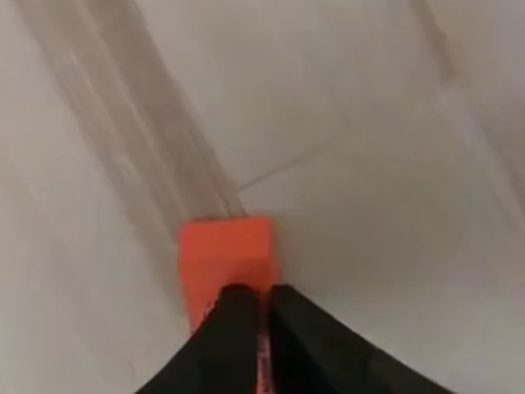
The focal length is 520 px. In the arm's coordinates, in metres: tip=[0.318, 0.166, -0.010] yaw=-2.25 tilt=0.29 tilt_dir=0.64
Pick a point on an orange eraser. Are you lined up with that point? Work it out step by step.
Orange eraser: pixel (228, 251)
Spot straight below the gripper: (259, 298)
Offset right in the picture ~ -0.005 m
Offset up in the picture ~ 0.013 m
Picture right, in the arm's axes = (cos(yaw), sin(yaw)) = (cos(-2.25), sin(-2.25)) = (-0.628, -0.778)
Picture up, in the arm's axes = (-sin(yaw), cos(yaw)) = (0.778, -0.628)
Move = offset right * picture right + offset up * picture up = -0.005 * (-0.628, -0.778) + 0.013 * (0.778, -0.628) = (0.013, -0.004) m
Target = tip + move = (0.318, 0.166) + (0.013, -0.004) = (0.331, 0.162) m
Distance to move = sqrt(0.013**2 + (-0.004)**2) = 0.014 m
Lined up (within 0.02 m)? 0.014 < 0.02, so yes
